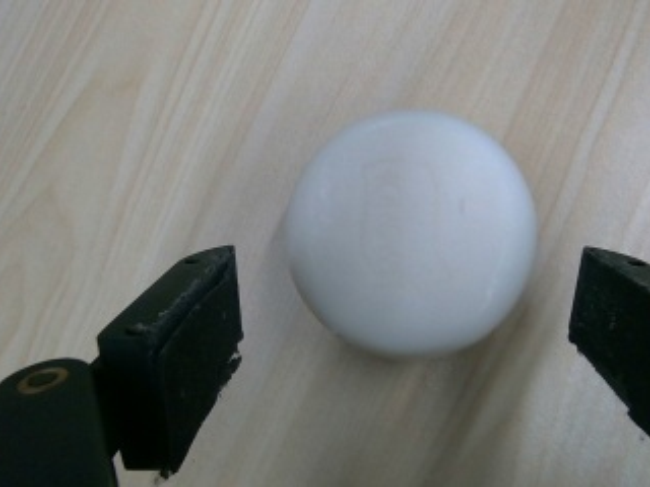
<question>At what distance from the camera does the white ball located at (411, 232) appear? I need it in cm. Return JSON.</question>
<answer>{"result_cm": 10.6}</answer>
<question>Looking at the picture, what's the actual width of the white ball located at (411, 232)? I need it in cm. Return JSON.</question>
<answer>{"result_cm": 6.1}</answer>
